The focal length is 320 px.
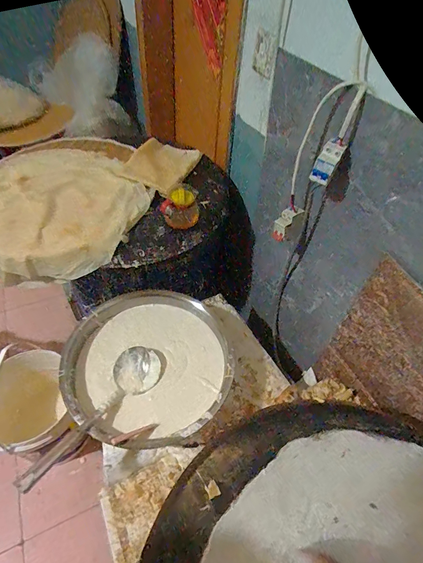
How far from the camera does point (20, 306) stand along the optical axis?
1659 mm

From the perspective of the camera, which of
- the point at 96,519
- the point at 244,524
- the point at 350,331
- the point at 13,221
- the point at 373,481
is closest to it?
the point at 244,524

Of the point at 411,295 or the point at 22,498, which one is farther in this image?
the point at 22,498

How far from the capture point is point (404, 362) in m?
0.65

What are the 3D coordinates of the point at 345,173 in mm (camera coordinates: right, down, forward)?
(262, -212, 634)

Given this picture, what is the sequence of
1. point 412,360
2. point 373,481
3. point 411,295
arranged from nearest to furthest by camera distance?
point 373,481
point 411,295
point 412,360

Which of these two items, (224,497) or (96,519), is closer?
(224,497)

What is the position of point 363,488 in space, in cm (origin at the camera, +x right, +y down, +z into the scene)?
(21.0, 28.6, 44.5)

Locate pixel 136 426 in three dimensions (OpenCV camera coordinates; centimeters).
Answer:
(-15.8, 30.8, 68.3)

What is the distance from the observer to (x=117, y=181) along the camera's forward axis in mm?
952

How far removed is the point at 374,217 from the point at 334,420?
0.37 meters

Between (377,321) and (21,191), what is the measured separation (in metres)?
1.02

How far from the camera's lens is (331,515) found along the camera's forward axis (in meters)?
0.42

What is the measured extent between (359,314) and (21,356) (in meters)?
1.09

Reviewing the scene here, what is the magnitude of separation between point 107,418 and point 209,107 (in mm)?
973

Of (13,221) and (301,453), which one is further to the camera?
(13,221)

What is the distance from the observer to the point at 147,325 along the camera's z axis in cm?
83.7

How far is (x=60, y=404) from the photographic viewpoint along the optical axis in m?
1.18

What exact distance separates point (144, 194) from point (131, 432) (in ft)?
2.04

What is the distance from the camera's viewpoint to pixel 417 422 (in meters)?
0.66

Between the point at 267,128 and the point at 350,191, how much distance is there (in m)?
0.35

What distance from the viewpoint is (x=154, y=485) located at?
0.70 meters

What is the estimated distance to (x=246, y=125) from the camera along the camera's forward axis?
3.177 ft
